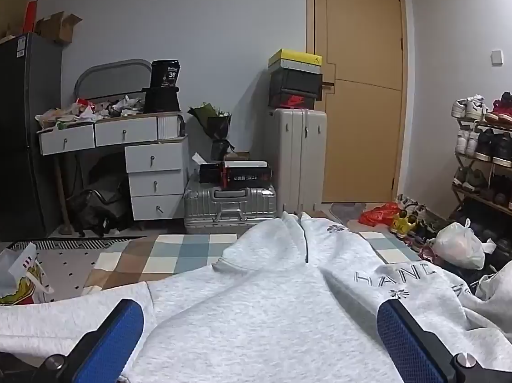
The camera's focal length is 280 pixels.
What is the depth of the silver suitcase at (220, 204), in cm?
129.0
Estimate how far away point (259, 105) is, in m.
1.69
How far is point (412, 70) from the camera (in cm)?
165.7
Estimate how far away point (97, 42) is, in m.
1.32
